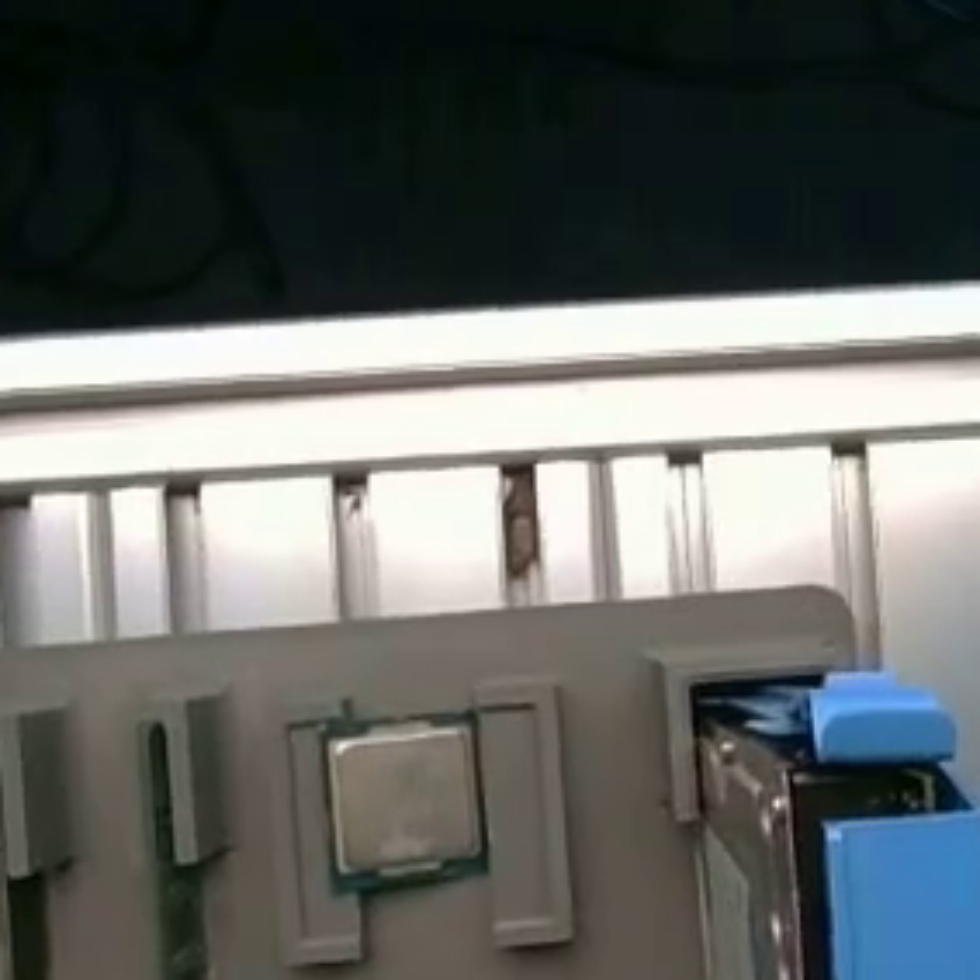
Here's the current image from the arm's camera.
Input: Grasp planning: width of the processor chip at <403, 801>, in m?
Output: Maybe 0.034 metres.
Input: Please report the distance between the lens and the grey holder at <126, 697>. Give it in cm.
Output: Close to 31.5 centimetres.
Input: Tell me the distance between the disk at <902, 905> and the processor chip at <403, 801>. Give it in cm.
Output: About 16.6 centimetres apart.
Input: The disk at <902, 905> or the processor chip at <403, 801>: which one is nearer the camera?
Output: The disk is closest.
